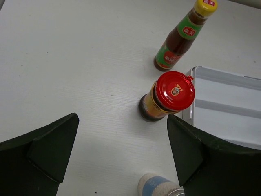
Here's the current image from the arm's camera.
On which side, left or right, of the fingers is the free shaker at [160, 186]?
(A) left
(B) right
B
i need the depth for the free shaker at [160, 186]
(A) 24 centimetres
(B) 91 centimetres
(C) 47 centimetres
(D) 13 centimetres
A
